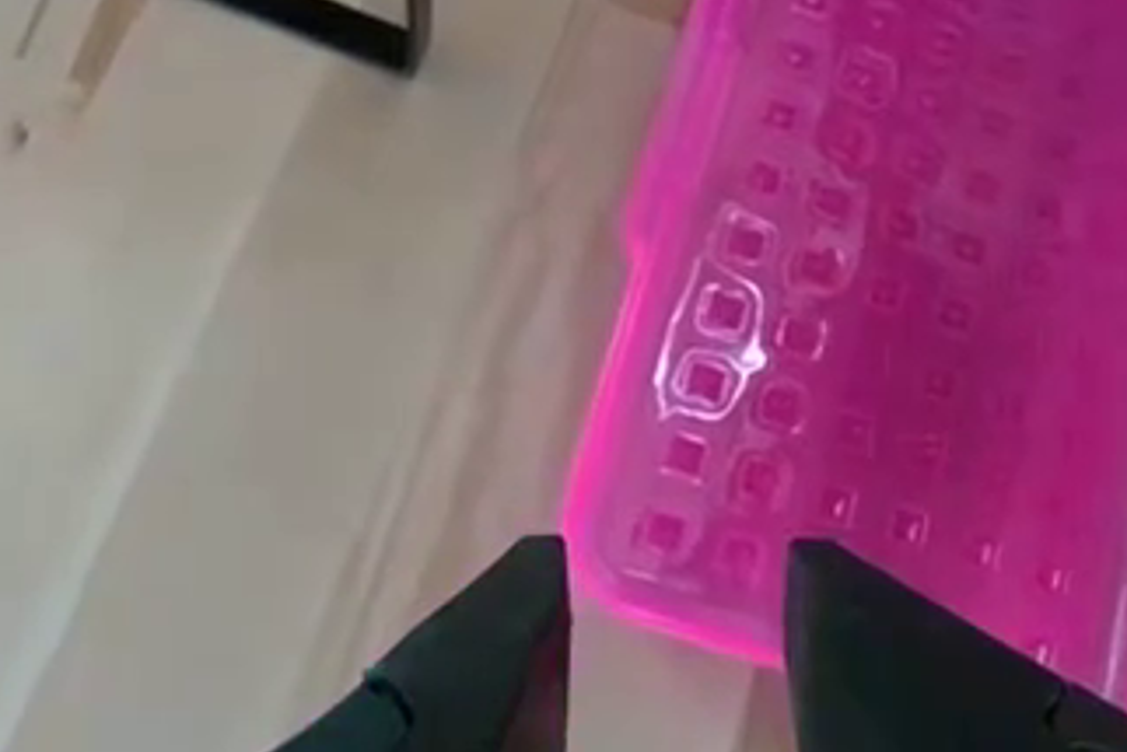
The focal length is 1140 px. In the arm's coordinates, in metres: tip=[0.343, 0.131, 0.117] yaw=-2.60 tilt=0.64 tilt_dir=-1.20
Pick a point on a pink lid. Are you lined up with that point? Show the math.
Pink lid: pixel (936, 253)
Spot straight below the gripper: (569, 665)
Error right in the image ≈ 0.085 m
Error up in the image ≈ 0.093 m
Image right, in the arm's axes = (cos(yaw), sin(yaw)) = (cos(-2.60), sin(-2.60)) = (-0.857, -0.516)
Image up, in the arm's axes = (-sin(yaw), cos(yaw)) = (0.516, -0.857)
Move = error right * image right + error up * image up = 0.085 * (-0.857, -0.516) + 0.093 * (0.516, -0.857) = (-0.025, -0.124) m
New position = tip + move = (0.343, 0.131) + (-0.025, -0.124) = (0.318, 0.007) m
Distance to move = sqrt((-0.025)^2 + (-0.124)^2) = 0.126 m
Lined up (within 0.02 m)? 0.126 >= 0.02, so no
